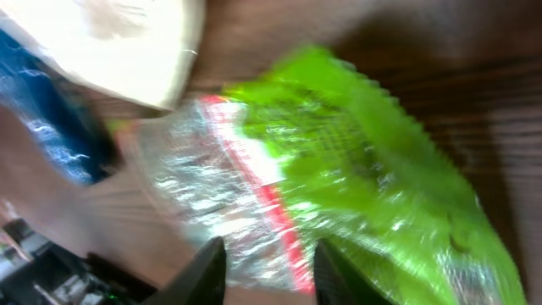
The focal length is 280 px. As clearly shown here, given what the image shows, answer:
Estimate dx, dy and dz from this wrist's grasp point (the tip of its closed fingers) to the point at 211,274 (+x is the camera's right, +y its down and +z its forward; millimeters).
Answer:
(-15, -2, -22)

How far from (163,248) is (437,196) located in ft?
0.925

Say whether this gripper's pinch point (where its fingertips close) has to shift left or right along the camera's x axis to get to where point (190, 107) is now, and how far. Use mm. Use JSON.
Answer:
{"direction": "left", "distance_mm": 43}

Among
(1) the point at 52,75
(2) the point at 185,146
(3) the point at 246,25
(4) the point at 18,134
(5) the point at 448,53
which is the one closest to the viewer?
(5) the point at 448,53

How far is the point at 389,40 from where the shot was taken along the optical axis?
0.087 metres

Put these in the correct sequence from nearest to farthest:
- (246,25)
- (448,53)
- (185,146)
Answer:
(448,53), (246,25), (185,146)

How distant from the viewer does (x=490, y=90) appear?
0.265 feet

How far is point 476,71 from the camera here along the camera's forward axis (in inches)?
3.16

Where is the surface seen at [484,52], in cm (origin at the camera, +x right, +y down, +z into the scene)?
(6.1, -2.8, 7.7)

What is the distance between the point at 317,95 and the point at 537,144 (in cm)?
6.8

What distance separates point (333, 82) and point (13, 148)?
0.501 metres

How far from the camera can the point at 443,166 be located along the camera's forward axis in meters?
0.095

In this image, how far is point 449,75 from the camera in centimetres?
8.4

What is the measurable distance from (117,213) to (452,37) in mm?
344

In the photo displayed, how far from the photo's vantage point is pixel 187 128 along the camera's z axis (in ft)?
0.524

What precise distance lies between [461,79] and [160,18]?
123mm

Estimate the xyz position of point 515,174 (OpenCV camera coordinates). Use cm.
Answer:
(8.1, 0.8, 8.9)

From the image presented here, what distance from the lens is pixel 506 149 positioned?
8.7cm

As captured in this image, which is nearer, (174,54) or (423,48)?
(423,48)

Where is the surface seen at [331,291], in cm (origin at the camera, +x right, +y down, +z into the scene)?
(1.6, 3.6, 7.0)

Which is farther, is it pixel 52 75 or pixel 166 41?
pixel 52 75

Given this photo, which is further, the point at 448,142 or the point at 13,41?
the point at 13,41

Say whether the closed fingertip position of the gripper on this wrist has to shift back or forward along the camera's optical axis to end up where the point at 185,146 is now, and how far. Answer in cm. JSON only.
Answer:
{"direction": "forward", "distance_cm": 7.3}

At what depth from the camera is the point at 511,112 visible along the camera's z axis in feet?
0.267

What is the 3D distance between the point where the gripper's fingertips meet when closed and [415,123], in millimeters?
68

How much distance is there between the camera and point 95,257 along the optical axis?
0.512 m

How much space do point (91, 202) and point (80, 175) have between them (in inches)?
6.55
